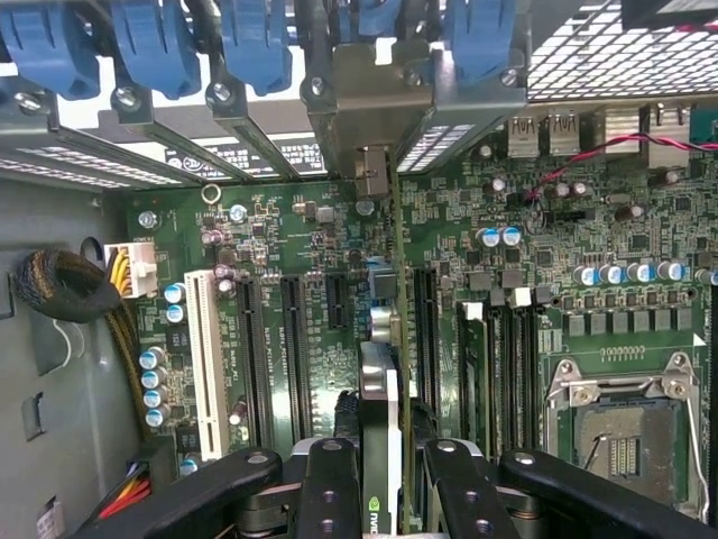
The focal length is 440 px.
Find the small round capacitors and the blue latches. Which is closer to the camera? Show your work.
Small round capacitors: pixel (513, 236), depth ≈ 19.9 cm
Blue latches: pixel (157, 46), depth ≈ 7.9 cm
Comparison: 7.9 < 19.9
Closer to the camera: blue latches
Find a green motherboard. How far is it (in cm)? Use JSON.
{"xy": [315, 226], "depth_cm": 20.4}
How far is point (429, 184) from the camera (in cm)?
20.4
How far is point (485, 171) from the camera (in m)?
0.20
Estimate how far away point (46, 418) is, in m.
0.15
